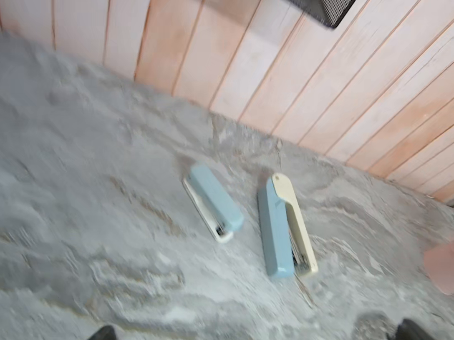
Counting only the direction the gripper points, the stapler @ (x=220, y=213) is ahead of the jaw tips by 9.2 inches.
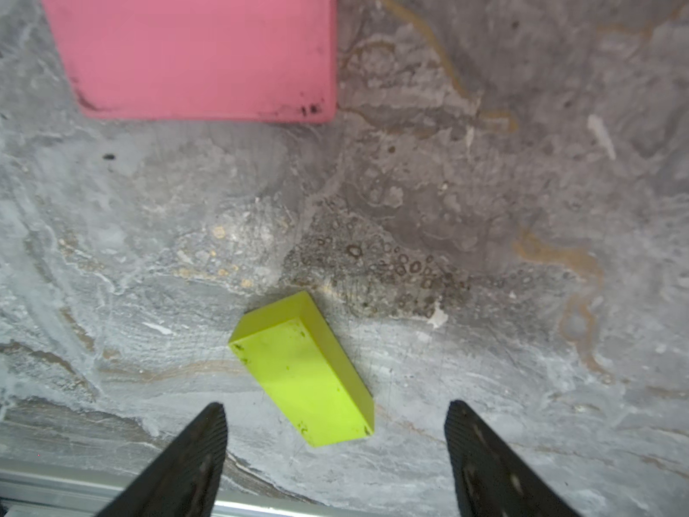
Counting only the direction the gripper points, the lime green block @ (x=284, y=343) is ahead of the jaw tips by 0.5 inches.
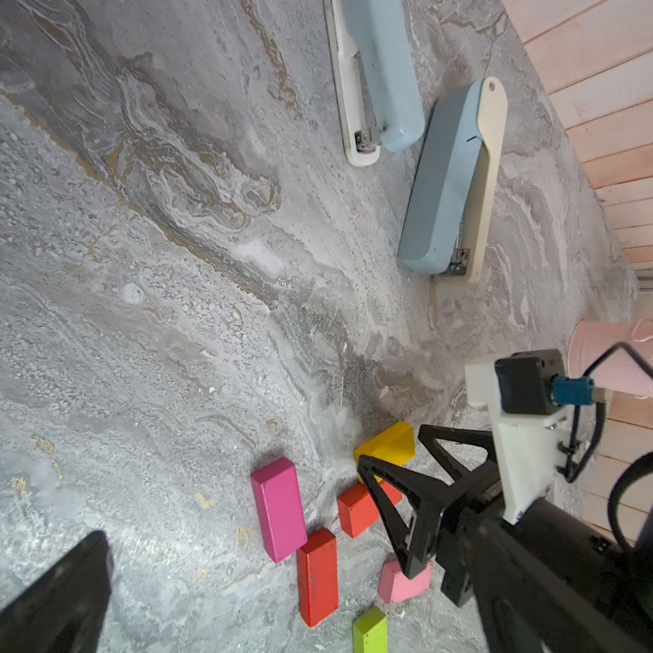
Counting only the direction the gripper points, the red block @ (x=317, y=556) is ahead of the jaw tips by 4.3 inches.
